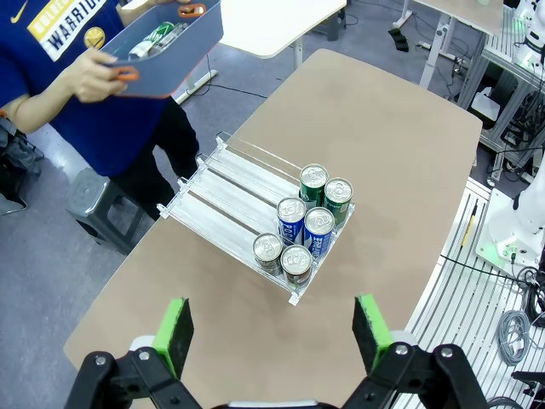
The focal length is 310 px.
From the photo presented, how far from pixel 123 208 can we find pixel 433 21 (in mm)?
3263

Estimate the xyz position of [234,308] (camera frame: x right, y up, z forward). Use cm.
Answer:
(-7.8, -20.5, 59.8)

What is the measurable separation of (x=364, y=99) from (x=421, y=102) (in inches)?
7.18

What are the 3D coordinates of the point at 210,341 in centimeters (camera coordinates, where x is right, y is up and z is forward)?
(-12.6, -27.0, 57.0)

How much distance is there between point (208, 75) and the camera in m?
2.182

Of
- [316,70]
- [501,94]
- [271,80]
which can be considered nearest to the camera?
[316,70]

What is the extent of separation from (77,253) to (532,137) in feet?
9.732

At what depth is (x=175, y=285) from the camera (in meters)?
0.627

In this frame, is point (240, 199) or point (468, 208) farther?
point (468, 208)

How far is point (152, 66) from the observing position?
1.588ft

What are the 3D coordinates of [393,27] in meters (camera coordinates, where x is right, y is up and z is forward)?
(1.071, 1.591, 2.257)

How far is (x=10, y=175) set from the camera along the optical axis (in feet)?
5.328

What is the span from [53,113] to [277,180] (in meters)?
0.525

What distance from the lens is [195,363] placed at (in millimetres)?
550

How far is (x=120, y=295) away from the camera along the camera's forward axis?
62.2cm

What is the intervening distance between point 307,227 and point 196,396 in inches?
15.89

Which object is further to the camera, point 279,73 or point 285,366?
point 279,73

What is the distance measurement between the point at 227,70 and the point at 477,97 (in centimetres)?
184.2

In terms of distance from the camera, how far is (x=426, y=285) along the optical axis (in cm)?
58.1

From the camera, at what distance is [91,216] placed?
4.225 ft

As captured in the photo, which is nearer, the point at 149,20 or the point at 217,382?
the point at 217,382

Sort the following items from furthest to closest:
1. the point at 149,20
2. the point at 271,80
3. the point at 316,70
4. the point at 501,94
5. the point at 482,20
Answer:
1. the point at 271,80
2. the point at 501,94
3. the point at 482,20
4. the point at 316,70
5. the point at 149,20

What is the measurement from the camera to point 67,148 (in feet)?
6.688
